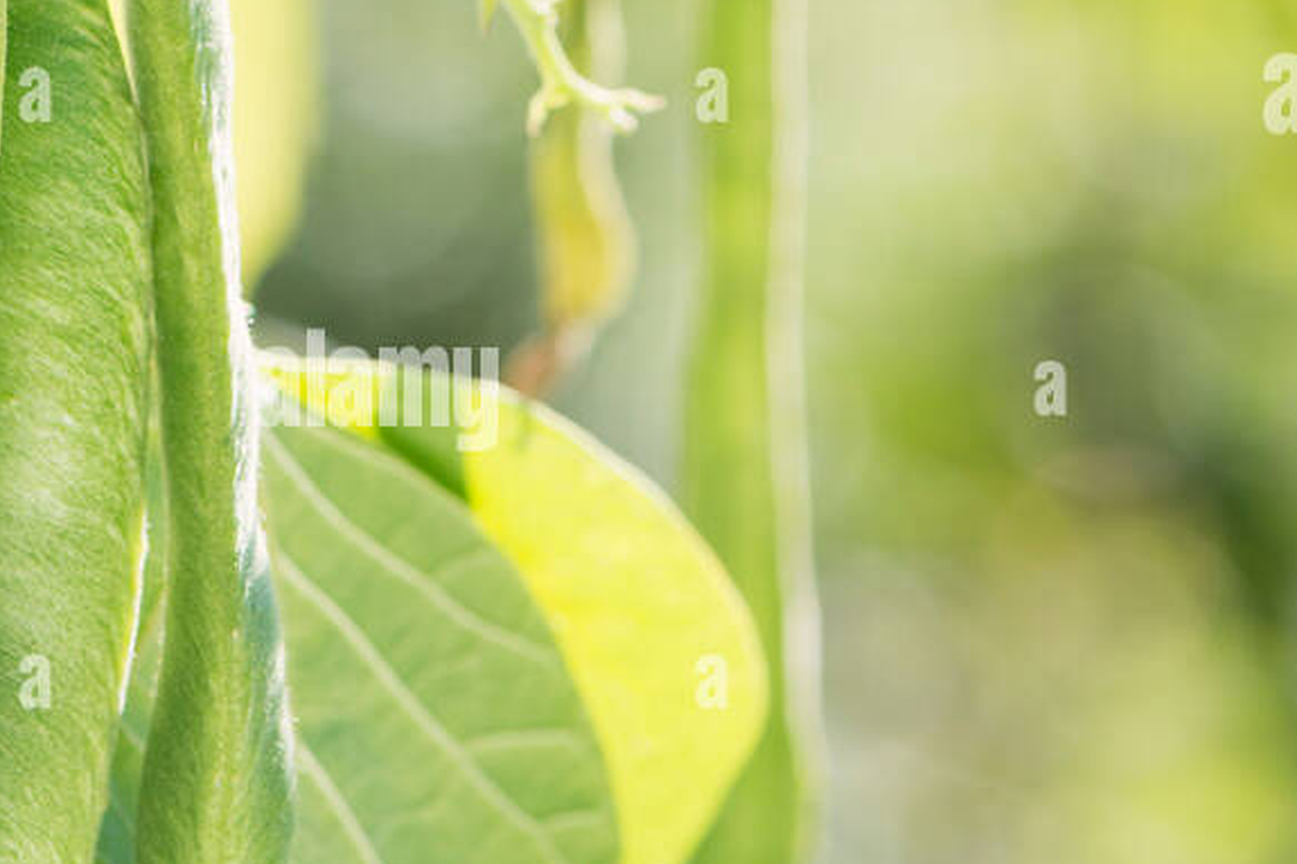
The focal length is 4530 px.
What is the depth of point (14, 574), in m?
0.336
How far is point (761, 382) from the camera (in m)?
0.559
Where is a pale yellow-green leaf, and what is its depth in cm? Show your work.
Pixel: (589, 594)
Endpoints: (353, 357), (727, 788)
Apparent size = √((727 − 353)² + (788 − 357)²) = 571 px
Real size ≈ 5.6 cm
Distance from the camera = focal length × real size ÷ apparent size = 4530 × 5.6 ÷ 571 = 44.4 cm
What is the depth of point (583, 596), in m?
0.447
